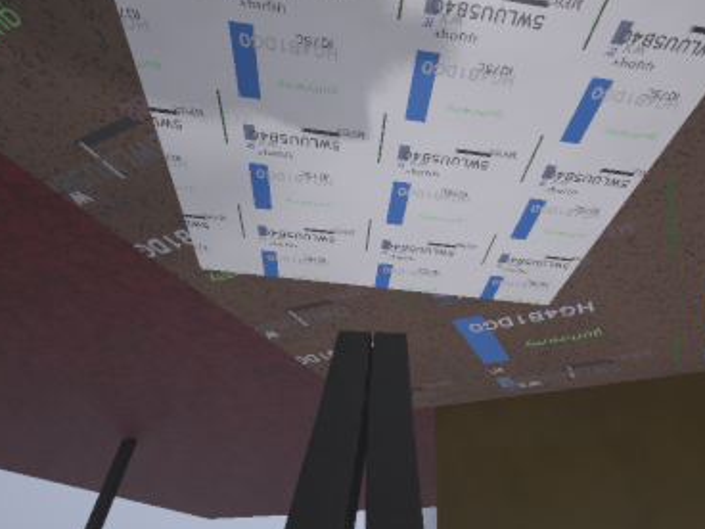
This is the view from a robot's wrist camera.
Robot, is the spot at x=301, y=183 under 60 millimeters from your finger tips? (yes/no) No.
